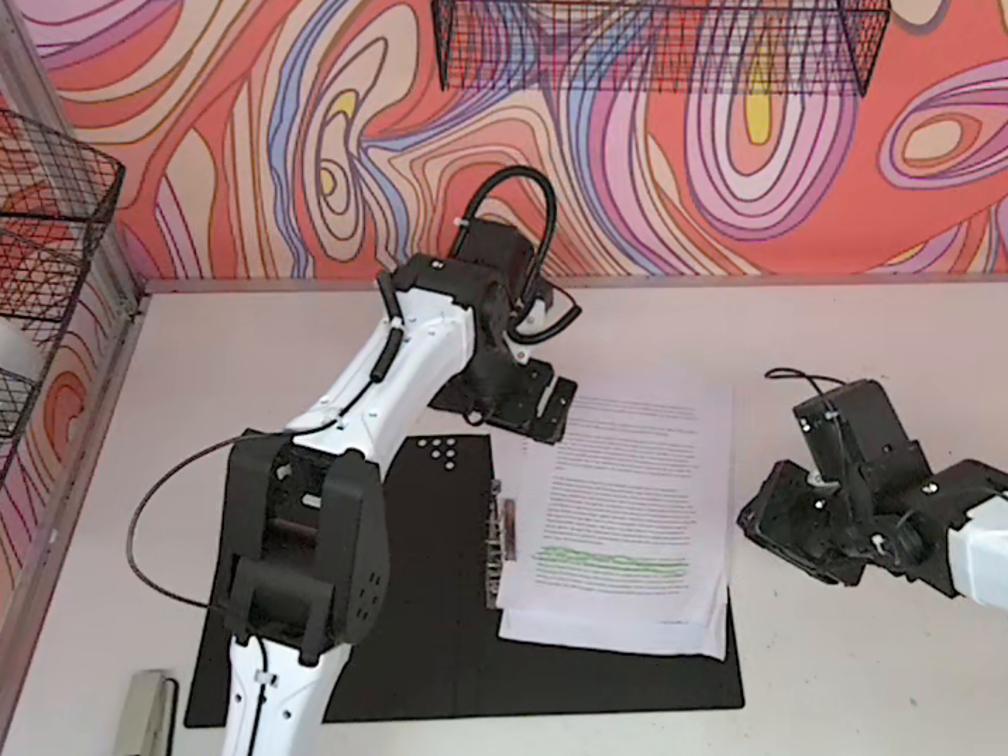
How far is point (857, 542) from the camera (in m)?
0.73
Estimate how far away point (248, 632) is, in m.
0.64
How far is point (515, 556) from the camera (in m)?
0.98
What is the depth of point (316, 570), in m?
0.62
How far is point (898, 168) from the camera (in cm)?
117.6
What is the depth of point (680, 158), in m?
1.17
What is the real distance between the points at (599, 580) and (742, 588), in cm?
13.5
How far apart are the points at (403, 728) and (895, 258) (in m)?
0.80
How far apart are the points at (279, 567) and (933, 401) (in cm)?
76.1
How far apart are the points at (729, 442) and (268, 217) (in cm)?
59.1
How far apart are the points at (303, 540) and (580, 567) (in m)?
0.40
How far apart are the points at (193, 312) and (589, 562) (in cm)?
61.7
